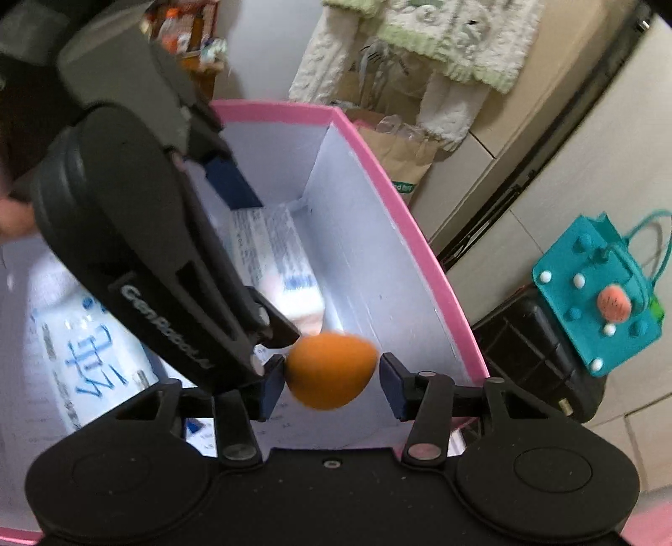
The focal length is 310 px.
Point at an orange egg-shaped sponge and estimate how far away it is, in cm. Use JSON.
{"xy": [330, 366], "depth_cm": 14.3}
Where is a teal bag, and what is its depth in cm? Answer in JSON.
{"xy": [591, 258], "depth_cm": 43.3}
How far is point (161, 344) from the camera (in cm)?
7.1
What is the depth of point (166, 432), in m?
0.062
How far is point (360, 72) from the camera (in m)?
1.007
